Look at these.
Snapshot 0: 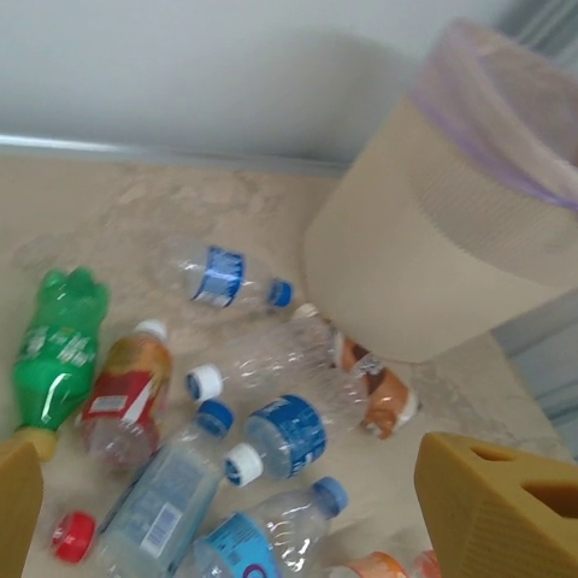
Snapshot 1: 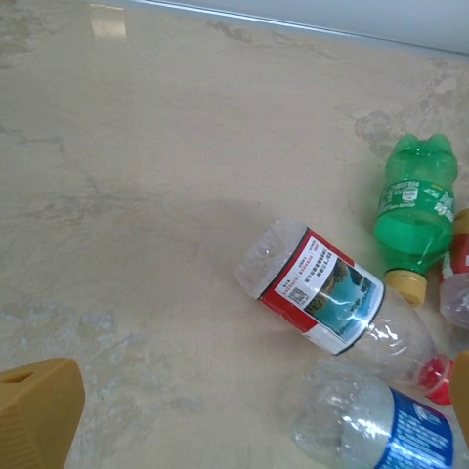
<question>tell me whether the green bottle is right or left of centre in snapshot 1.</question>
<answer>right</answer>
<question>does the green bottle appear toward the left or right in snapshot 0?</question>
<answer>left</answer>
